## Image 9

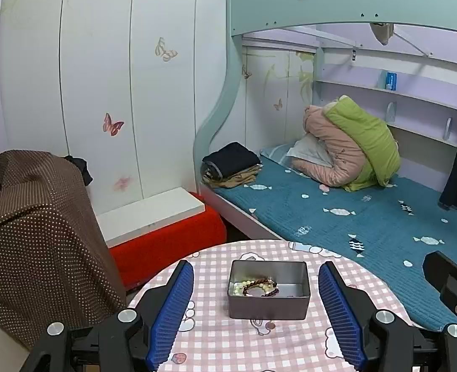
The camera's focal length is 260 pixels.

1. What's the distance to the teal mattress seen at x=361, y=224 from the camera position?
1.14 m
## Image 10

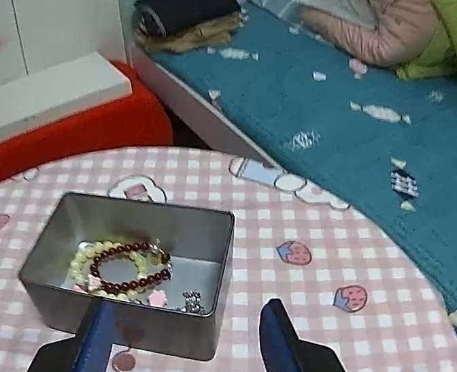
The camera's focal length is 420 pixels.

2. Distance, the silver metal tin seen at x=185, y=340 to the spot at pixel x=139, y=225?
0.11 m
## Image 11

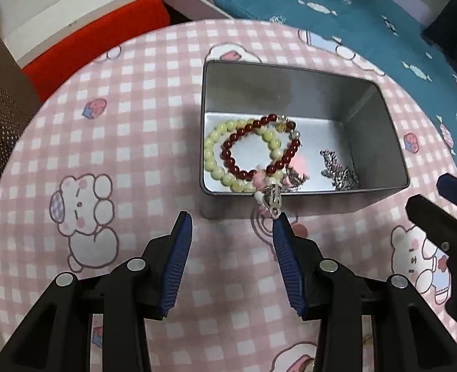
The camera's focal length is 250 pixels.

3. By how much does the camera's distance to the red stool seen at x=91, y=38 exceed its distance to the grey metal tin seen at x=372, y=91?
0.55 m
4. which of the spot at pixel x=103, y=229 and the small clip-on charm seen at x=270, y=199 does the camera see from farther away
The spot at pixel x=103, y=229
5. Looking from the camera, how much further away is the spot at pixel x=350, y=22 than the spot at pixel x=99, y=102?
0.55 m
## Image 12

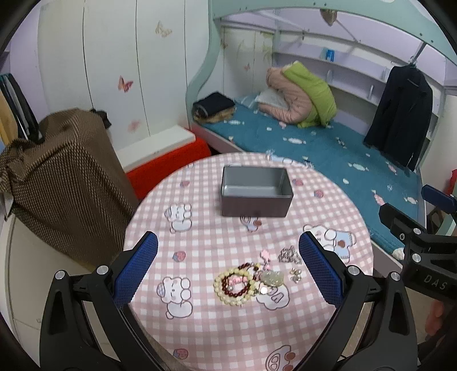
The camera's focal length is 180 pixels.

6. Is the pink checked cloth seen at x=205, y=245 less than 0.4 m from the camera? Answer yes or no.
Yes
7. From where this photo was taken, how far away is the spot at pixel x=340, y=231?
0.33 m
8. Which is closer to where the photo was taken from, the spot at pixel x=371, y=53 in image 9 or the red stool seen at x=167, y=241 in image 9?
The red stool seen at x=167, y=241 in image 9
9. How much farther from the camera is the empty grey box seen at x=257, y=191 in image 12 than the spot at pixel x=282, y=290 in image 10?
0.09 m
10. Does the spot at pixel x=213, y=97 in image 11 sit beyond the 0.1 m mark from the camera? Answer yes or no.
Yes
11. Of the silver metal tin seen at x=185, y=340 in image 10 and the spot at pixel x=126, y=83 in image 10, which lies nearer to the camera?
The silver metal tin seen at x=185, y=340 in image 10
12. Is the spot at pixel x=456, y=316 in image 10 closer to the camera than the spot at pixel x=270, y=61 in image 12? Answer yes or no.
Yes
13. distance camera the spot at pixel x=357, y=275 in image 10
0.36 m
